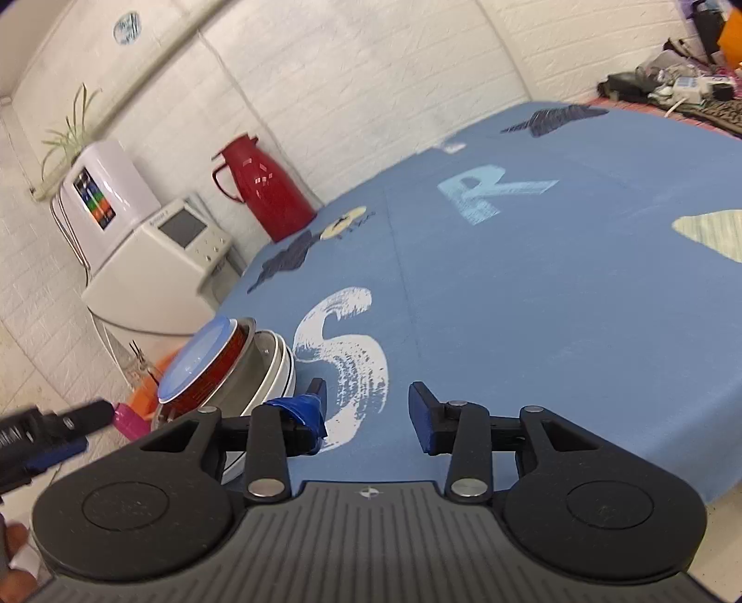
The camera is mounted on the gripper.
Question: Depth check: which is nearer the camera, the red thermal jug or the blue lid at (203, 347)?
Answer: The blue lid

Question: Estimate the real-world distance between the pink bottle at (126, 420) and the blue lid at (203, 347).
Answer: About 21.1 inches

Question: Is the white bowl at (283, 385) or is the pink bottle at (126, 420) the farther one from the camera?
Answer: The pink bottle

